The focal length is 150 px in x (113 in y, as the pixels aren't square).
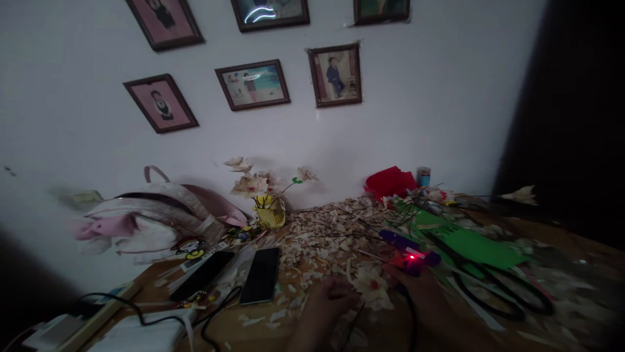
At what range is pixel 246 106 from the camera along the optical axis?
1.688ft

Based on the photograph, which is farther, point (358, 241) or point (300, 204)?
point (300, 204)

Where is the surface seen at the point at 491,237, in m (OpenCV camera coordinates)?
(0.473, 0.222, 0.403)

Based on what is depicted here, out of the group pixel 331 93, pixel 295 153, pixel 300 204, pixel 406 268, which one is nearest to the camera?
pixel 406 268

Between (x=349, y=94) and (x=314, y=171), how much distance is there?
0.38 meters

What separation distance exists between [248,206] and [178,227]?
0.28 meters

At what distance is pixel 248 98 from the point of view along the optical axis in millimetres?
501

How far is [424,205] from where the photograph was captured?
20.98 inches

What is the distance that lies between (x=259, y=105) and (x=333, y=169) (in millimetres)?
407

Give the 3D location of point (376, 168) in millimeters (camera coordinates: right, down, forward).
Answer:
(265, -31, 627)

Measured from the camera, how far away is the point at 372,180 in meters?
0.65

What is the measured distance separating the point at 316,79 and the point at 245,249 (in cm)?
75.4

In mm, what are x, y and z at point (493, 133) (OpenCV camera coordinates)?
(720, -218, 607)

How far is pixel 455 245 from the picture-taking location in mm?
393

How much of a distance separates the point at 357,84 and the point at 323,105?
13.2cm

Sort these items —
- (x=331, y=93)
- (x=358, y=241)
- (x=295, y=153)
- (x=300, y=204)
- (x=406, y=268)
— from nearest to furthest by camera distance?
(x=406, y=268), (x=358, y=241), (x=331, y=93), (x=295, y=153), (x=300, y=204)

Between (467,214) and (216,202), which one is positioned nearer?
(467,214)

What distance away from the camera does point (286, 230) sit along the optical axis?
0.56 m

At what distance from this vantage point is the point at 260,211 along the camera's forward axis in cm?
56.5

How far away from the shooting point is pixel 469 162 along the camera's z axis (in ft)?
2.06

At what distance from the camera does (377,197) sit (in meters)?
0.55

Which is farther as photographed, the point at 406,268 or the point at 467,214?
the point at 467,214

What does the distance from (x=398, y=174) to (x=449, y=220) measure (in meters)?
0.26
